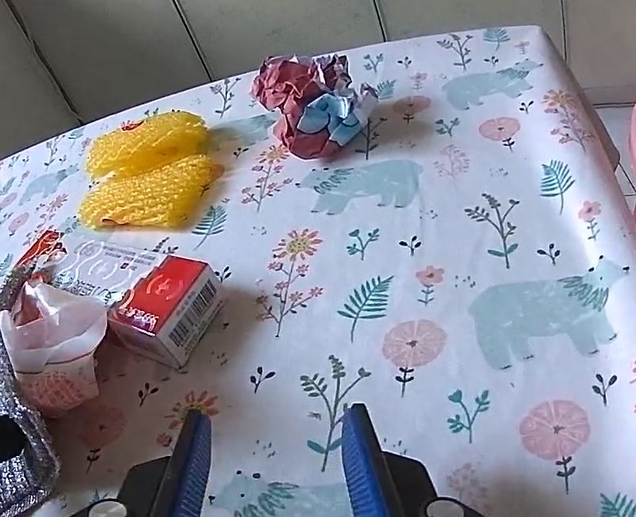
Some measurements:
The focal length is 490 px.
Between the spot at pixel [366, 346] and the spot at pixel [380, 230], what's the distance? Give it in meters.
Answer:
about 0.063 metres
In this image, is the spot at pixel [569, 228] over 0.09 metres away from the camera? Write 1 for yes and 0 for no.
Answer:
1
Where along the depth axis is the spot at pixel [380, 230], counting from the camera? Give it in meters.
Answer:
about 0.222 metres
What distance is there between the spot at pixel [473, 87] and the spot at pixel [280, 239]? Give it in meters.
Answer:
about 0.157 metres
